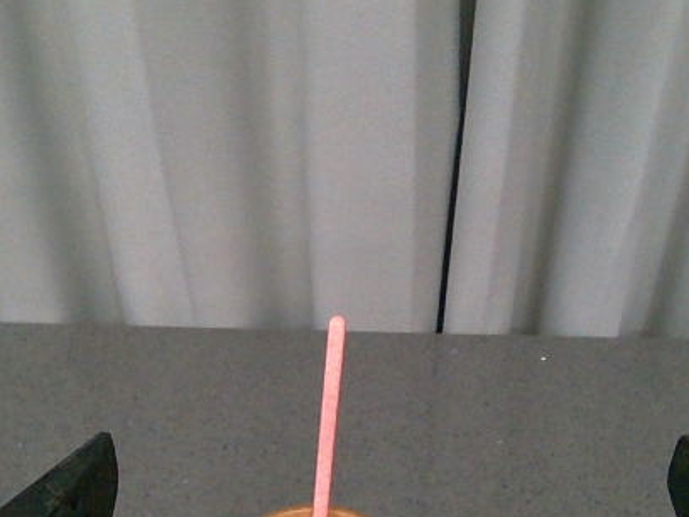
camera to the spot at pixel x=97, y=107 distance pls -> From the viewpoint of this photo, the spot at pixel x=97, y=107 is 0.573 meters away.
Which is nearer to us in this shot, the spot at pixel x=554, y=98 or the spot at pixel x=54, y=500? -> Out of the spot at pixel x=554, y=98 and the spot at pixel x=54, y=500, closest to the camera is the spot at pixel x=54, y=500.
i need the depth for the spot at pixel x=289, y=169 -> The spot at pixel x=289, y=169 lies at roughly 0.622 meters from the camera.
